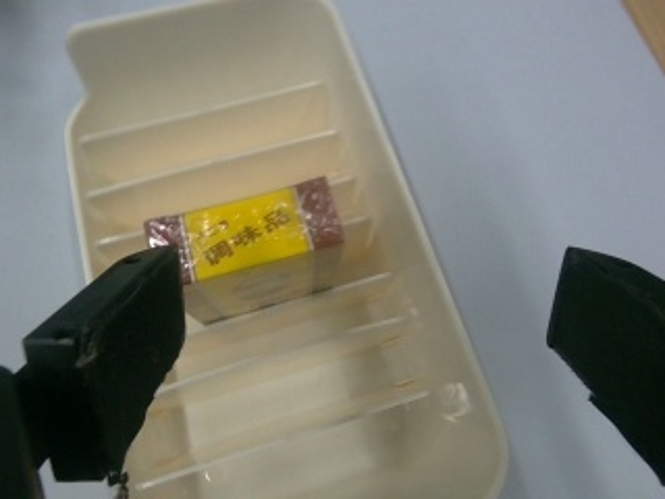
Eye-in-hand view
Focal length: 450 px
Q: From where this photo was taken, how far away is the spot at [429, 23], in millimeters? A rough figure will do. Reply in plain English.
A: The depth of the spot at [429, 23] is 327 mm.
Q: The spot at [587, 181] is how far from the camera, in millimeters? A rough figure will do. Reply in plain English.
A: Seen from the camera, the spot at [587, 181] lies at a depth of 296 mm.
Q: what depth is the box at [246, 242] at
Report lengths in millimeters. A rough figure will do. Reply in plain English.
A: The box at [246, 242] is at a depth of 135 mm.
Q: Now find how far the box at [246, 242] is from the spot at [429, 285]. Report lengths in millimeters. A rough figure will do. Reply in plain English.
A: Going straight from the spot at [429, 285] to the box at [246, 242] covers 78 mm.
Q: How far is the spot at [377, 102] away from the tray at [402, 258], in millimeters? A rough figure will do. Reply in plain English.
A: Taking depth into account, the spot at [377, 102] and the tray at [402, 258] are 150 mm apart.
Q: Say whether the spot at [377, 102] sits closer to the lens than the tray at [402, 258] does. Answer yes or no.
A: no
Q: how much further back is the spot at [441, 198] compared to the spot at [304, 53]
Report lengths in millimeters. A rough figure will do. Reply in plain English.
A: The depth gap between the spot at [304, 53] and the farther spot at [441, 198] is 56 mm.
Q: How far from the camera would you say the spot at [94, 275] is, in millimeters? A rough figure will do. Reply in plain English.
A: In camera coordinates, the spot at [94, 275] has a depth of 205 mm.
